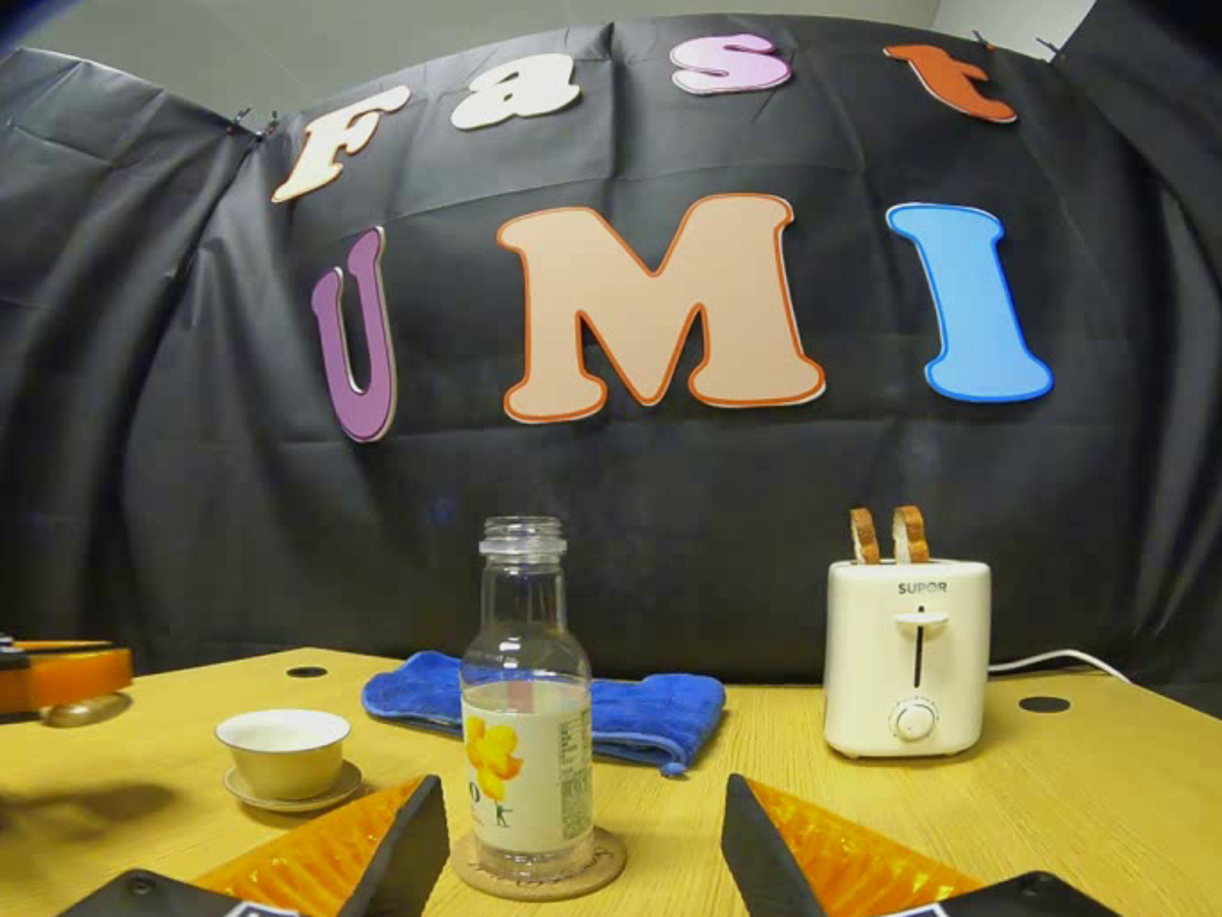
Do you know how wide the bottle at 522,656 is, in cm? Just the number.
5.9

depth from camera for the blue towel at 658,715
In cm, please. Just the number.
45.0

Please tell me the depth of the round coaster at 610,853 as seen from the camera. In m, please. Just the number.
0.283

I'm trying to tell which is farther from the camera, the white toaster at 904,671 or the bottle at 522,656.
white toaster

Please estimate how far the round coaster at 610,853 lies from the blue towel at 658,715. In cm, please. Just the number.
17.7

